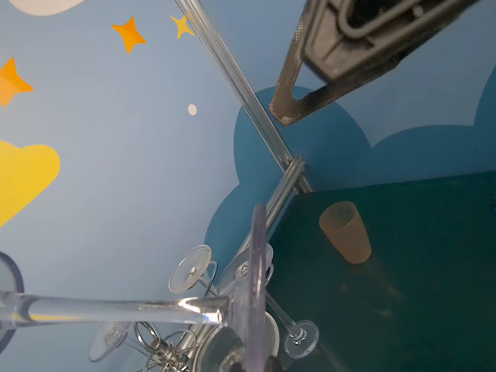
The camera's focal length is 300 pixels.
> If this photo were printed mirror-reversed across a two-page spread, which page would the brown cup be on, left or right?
left
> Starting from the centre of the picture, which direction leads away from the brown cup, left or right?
left
